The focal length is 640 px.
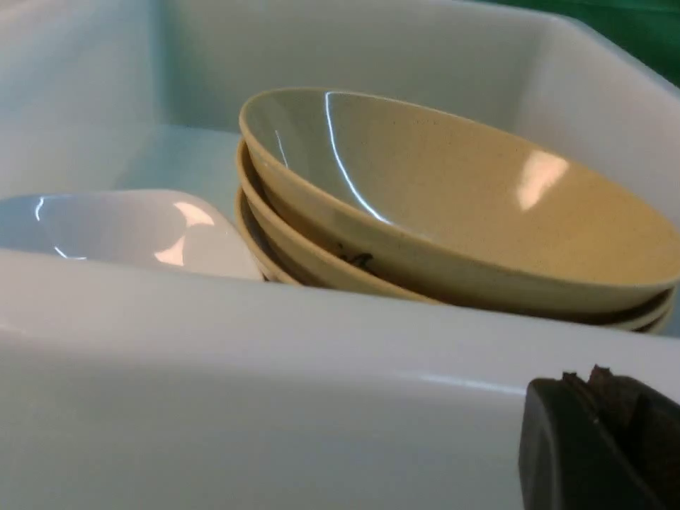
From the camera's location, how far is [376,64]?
23.15 inches

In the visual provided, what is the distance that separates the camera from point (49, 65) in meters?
0.384

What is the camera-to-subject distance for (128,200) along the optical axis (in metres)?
0.348

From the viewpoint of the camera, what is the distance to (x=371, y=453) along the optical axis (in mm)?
149

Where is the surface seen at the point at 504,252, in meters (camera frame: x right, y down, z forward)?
(0.098, -0.001, 0.380)

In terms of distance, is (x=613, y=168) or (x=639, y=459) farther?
(x=613, y=168)

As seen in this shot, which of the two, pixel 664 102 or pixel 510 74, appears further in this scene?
pixel 510 74

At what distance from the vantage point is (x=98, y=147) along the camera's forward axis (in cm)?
46.9

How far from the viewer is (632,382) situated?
0.359 feet

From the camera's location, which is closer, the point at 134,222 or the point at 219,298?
the point at 219,298

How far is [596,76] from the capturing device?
1.555 feet

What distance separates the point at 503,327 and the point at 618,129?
0.321 metres

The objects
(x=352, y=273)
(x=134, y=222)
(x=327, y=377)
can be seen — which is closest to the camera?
(x=327, y=377)

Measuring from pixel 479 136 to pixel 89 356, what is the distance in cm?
32.8

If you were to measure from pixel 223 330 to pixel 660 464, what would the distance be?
0.091m

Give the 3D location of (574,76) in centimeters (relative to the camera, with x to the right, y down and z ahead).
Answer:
(18.6, -14.2, 51.2)

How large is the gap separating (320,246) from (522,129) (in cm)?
39.1

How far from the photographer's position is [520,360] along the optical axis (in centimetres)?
15.0

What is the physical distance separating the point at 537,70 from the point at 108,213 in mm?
410

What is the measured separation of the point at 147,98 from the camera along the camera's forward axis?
0.565m

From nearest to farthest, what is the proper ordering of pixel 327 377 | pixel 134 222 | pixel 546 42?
pixel 327 377, pixel 134 222, pixel 546 42

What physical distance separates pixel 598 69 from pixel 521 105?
12.4 centimetres

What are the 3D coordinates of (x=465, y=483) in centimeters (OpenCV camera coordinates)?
(3.0, 5.4, 15.2)
